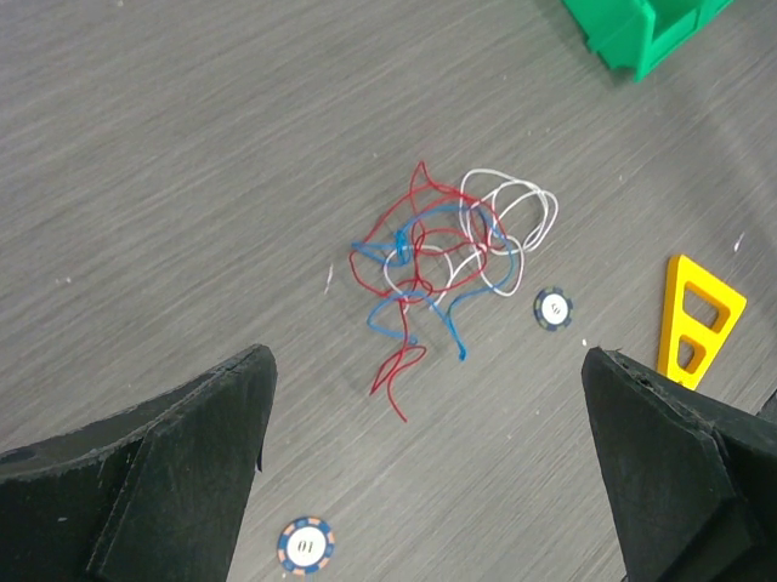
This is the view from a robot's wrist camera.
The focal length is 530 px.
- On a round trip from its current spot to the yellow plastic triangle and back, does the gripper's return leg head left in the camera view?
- Yes.
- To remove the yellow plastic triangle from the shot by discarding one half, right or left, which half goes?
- Right.
